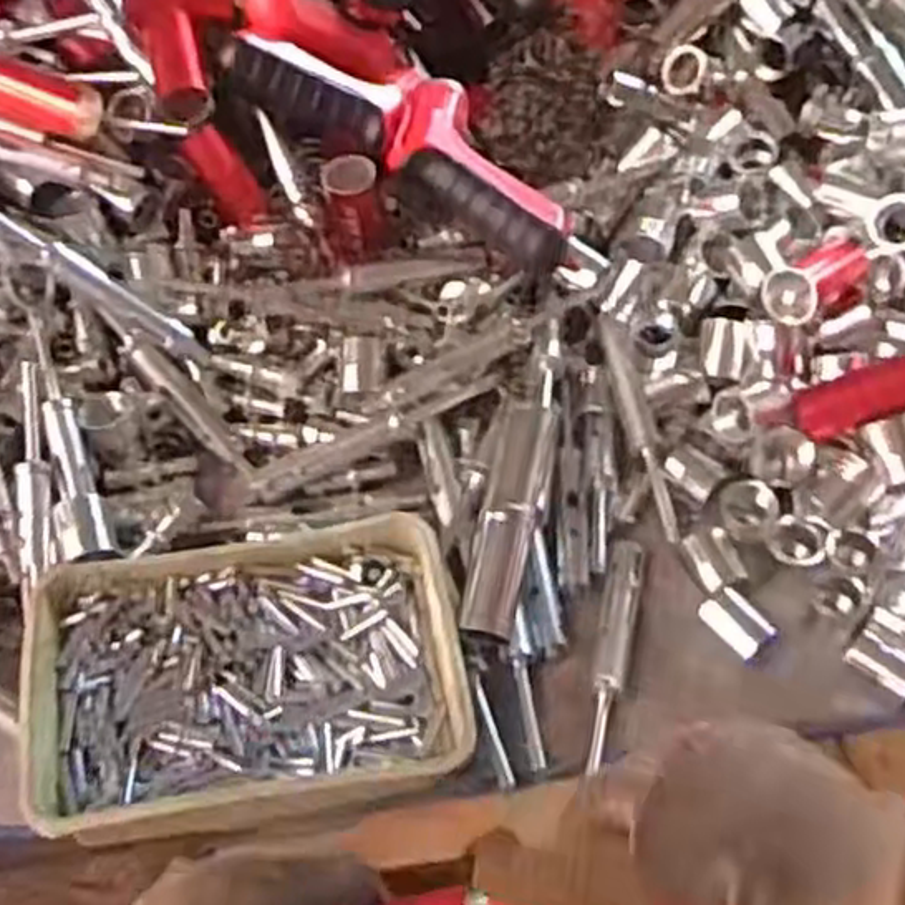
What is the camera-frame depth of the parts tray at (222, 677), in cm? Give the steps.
Edges: (18, 716), (461, 649)
Physical size parallel to the image plane: about 21.7 cm
Size in the image = sqrt((461 - 18)^2 + (716 - 649)^2) = 448 px
Focal length: about 1120 px
Depth = focal length * physical size / size in the image = 1120 * 21.7 / 448 = 54.2 cm
